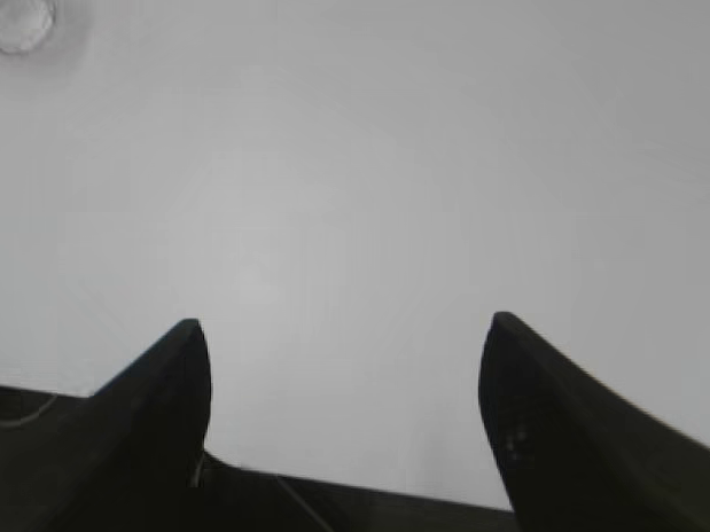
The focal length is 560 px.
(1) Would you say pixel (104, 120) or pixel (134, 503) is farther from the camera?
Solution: pixel (104, 120)
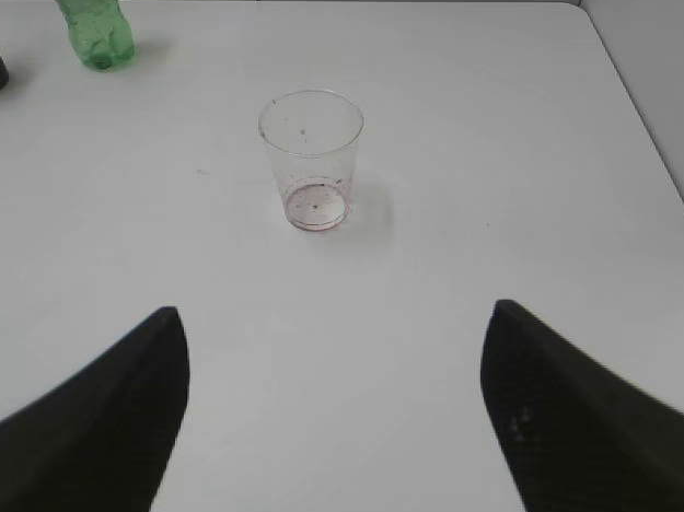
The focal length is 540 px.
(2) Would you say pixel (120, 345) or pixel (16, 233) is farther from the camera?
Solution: pixel (16, 233)
